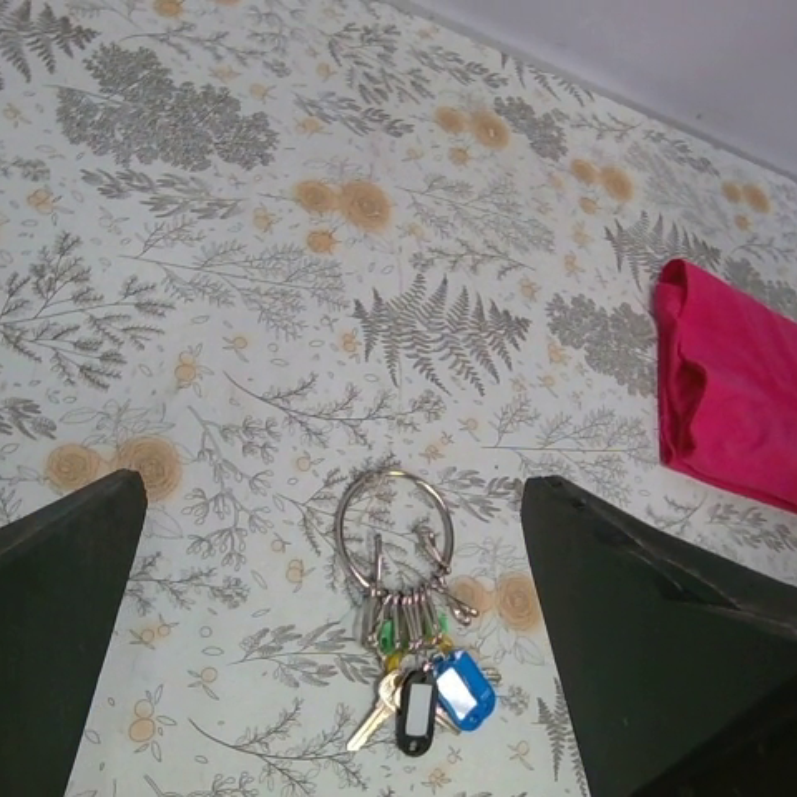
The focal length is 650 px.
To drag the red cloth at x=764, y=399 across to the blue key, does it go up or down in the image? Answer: down
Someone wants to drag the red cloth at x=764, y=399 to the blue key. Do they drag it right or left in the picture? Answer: left
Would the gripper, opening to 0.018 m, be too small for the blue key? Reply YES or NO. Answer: YES
